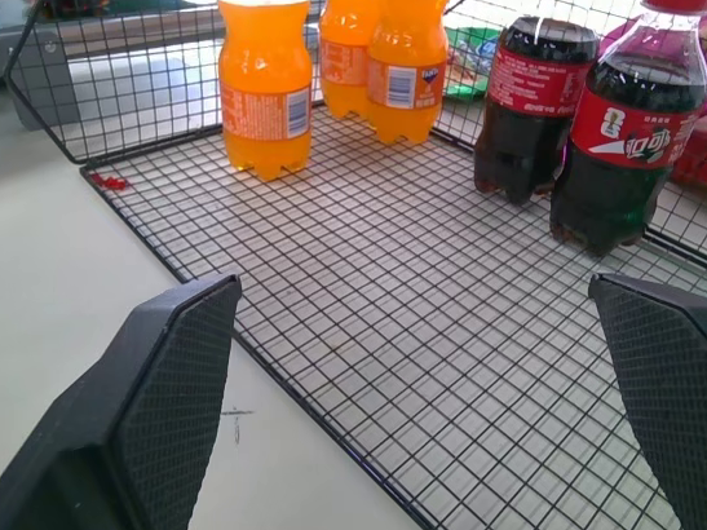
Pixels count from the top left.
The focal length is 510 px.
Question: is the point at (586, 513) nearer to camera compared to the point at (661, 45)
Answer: Yes

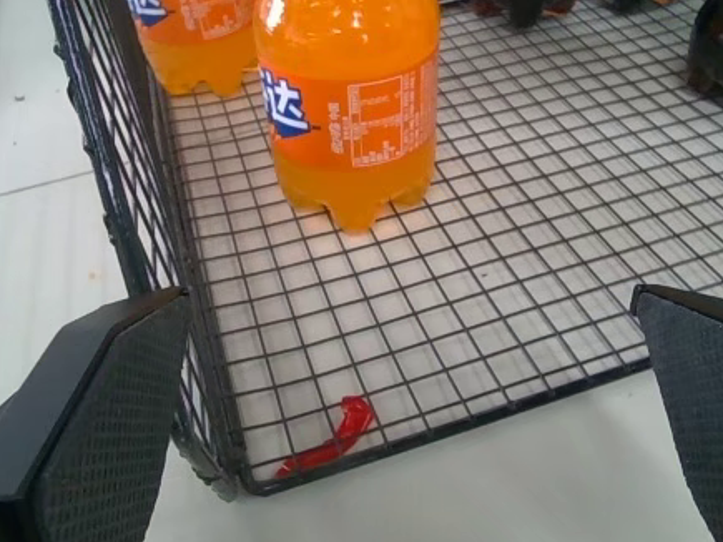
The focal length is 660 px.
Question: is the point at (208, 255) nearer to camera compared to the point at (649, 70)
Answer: Yes

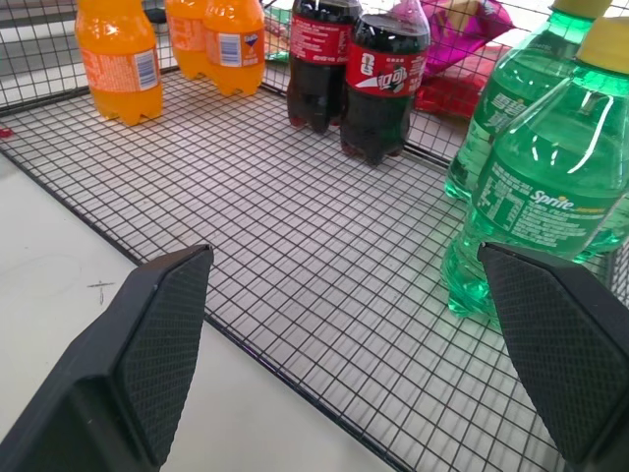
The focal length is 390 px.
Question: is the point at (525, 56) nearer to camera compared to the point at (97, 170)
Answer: Yes

